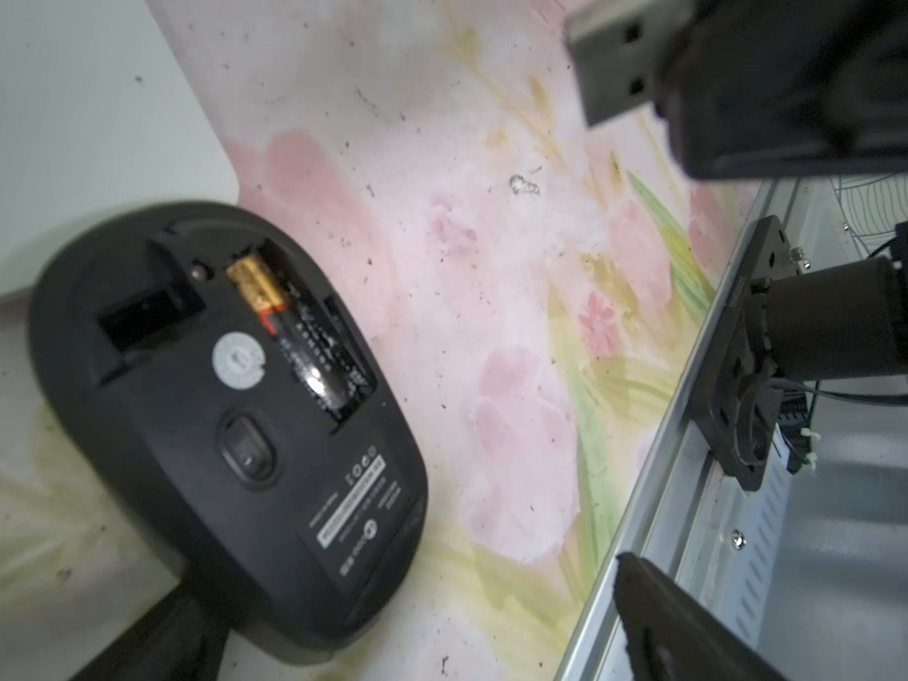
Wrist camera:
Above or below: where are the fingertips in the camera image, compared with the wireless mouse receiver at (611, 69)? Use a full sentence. The fingertips appear below the wireless mouse receiver at (611, 69) in the camera image.
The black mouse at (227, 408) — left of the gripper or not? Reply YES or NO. YES
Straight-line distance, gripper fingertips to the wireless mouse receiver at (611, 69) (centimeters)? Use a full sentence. From the fingertips, the distance to the wireless mouse receiver at (611, 69) comes to 9.7 centimeters.
